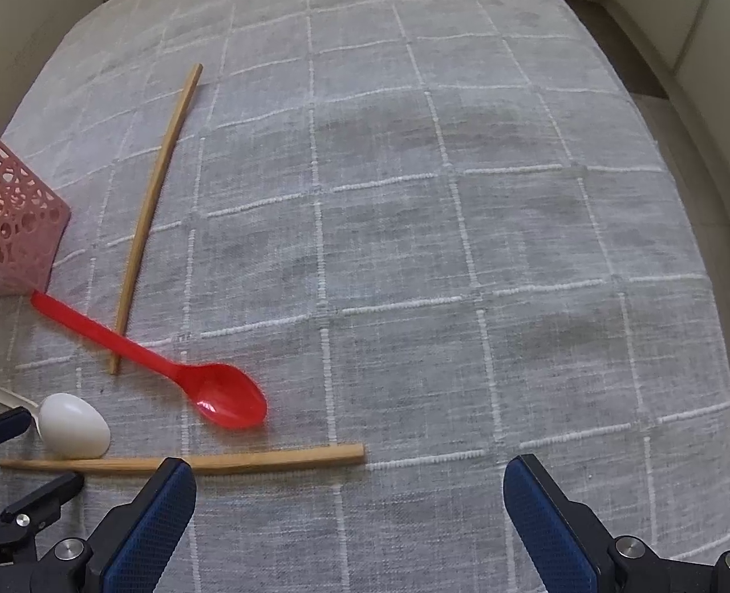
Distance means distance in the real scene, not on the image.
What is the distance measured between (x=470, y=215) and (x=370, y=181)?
0.054 meters

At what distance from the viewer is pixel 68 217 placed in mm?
237

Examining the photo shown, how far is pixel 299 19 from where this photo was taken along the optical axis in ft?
0.965

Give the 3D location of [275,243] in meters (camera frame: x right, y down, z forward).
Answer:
(-0.044, -0.027, 0.207)

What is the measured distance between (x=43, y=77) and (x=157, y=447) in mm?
476

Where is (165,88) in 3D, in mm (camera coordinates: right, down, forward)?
(-153, -167, 279)

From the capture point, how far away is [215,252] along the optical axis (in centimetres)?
21.0

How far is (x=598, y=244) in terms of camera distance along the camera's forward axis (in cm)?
18.8

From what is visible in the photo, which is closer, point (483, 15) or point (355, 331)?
point (355, 331)

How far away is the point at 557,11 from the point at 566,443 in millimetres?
338

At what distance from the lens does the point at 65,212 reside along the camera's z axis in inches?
9.24

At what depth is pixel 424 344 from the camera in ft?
0.594

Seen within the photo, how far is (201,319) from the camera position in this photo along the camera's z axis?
7.72 inches

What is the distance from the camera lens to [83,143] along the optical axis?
26.8cm

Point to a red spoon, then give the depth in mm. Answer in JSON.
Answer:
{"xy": [178, 370], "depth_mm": 180}

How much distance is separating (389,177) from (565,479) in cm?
16.6

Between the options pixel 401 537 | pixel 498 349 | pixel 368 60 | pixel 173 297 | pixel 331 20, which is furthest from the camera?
pixel 331 20

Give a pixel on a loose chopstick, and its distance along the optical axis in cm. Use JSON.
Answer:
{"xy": [150, 206], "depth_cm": 22.4}

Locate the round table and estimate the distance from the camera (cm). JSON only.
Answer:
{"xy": [464, 239], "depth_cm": 19.7}

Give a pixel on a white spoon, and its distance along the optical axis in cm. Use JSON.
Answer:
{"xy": [70, 425], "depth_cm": 17.2}

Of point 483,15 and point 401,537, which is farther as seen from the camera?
point 483,15
